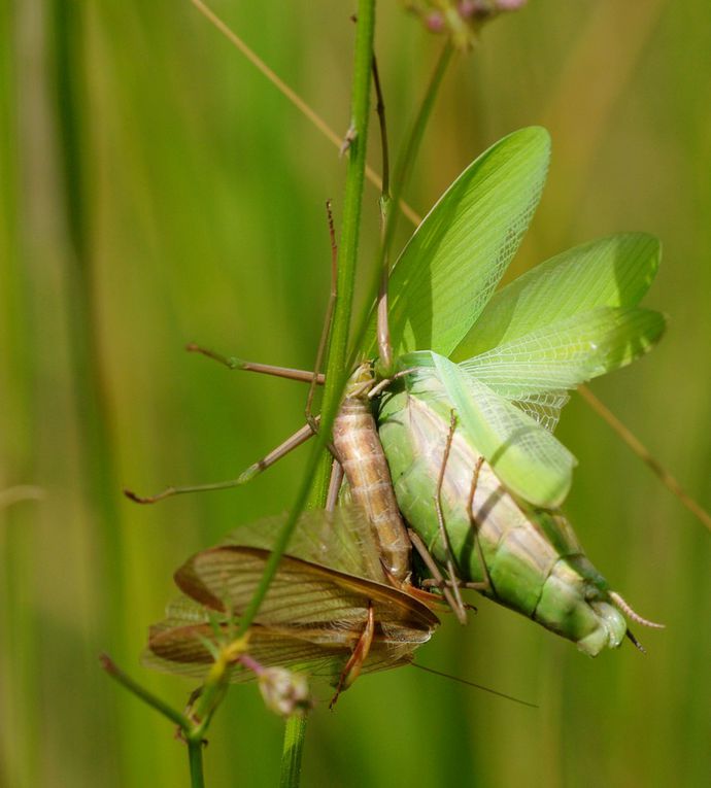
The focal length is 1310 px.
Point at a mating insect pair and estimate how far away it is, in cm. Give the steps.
Pixel: (467, 457)
Opposite edges: (323, 667), (545, 132)
Apparent span = √((545 - 323)² + (667 - 132)²) = 579 px
Actual span ≈ 7.6 cm
Distance = focal length · actual span / apparent span = 1310 · 7.6 / 579 = 17.2 cm
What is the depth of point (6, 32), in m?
0.197
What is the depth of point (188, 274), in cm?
22.7
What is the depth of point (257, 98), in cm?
22.6
